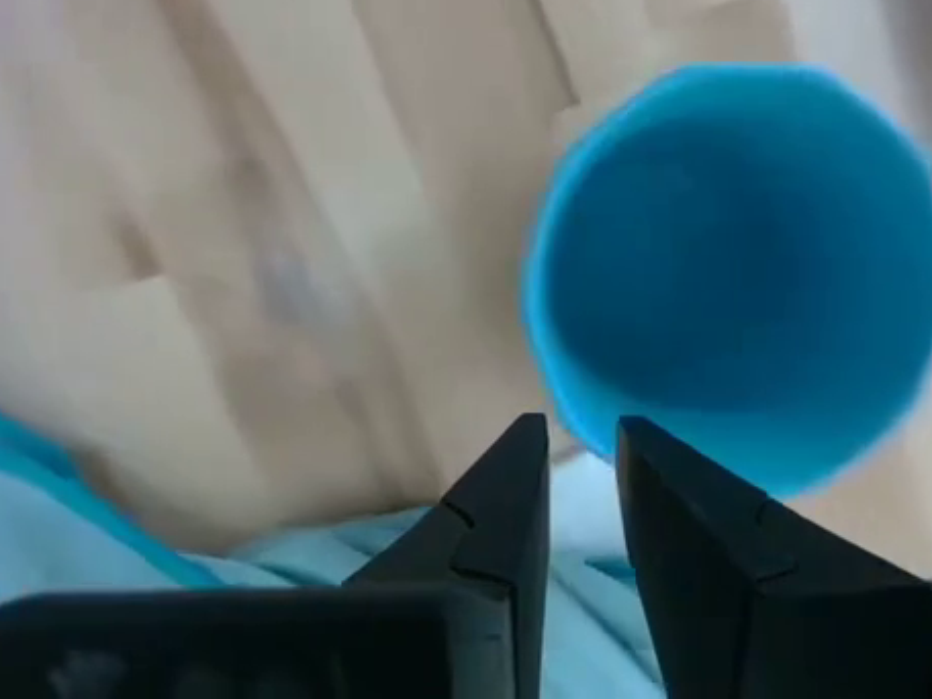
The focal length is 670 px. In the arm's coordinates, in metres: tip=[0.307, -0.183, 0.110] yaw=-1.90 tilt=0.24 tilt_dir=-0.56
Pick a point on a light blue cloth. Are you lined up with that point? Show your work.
Light blue cloth: pixel (9, 532)
Where the gripper would land: (545, 337)
Offset right in the picture: about -0.169 m
Offset up in the picture: about -0.058 m
Picture right, in the arm's axes = (cos(yaw), sin(yaw)) = (cos(-1.90), sin(-1.90)) = (-0.323, -0.946)
Picture up, in the arm's axes = (-sin(yaw), cos(yaw)) = (0.946, -0.323)
Move = offset right * picture right + offset up * picture up = -0.169 * (-0.323, -0.946) + (-0.058) * (0.946, -0.323) = (0.000, 0.179) m
New position = tip + move = (0.307, -0.183) + (0.000, 0.179) = (0.307, -0.004) m
Distance to move = sqrt(0.000^2 + 0.179^2) = 0.179 m
Lined up (within 0.02 m)? 0.179 >= 0.02, so no
